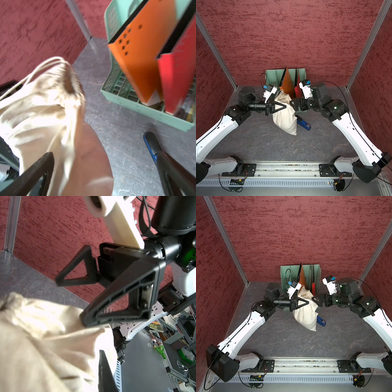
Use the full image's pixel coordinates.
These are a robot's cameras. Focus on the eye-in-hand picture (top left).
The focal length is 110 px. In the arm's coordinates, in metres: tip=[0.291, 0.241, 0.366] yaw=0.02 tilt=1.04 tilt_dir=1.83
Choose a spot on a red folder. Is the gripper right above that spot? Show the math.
Red folder: at (176, 81)
Going straight down, the gripper lands at: (141, 163)
Gap right in the image: about 0.110 m
Gap up in the image: about 0.135 m
Image right, in the arm's axes = (cos(yaw), sin(yaw)) = (cos(0.02), sin(0.02)) = (1.000, 0.020)
Image up, in the arm's axes = (-sin(yaw), cos(yaw)) = (-0.020, 1.000)
Move = gap right * image right + gap up * image up = 0.110 * (1.000, 0.020) + 0.135 * (-0.020, 1.000) = (0.107, 0.137) m
Goal = tip + move = (0.291, 0.241) + (0.107, 0.137) = (0.398, 0.378) m
Distance to move = sqrt(0.107^2 + 0.137^2) = 0.174 m
Lined up (within 0.02 m)? 0.174 >= 0.02, so no
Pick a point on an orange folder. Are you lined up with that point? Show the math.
Orange folder: at (140, 64)
Going straight down, the gripper lands at: (141, 163)
Gap right in the image: about 0.049 m
Gap up in the image: about 0.201 m
Image right, in the arm's axes = (cos(yaw), sin(yaw)) = (cos(0.02), sin(0.02)) = (1.000, 0.020)
Image up, in the arm's axes = (-sin(yaw), cos(yaw)) = (-0.020, 1.000)
Move = gap right * image right + gap up * image up = 0.049 * (1.000, 0.020) + 0.201 * (-0.020, 1.000) = (0.045, 0.202) m
Goal = tip + move = (0.291, 0.241) + (0.045, 0.202) = (0.336, 0.443) m
Distance to move = sqrt(0.045^2 + 0.202^2) = 0.207 m
Lined up (within 0.02 m)? 0.207 >= 0.02, so no
